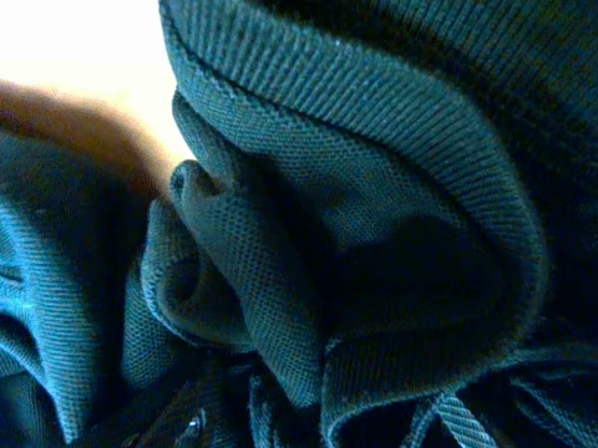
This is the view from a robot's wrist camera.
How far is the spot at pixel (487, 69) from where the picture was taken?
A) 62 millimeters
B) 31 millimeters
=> A
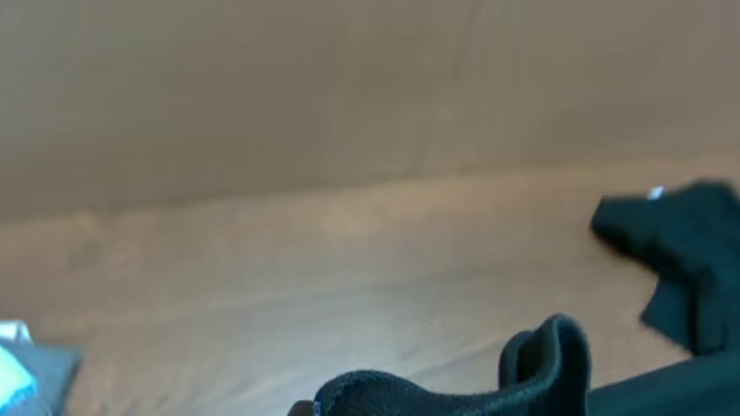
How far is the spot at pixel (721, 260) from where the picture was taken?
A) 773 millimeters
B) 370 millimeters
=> A
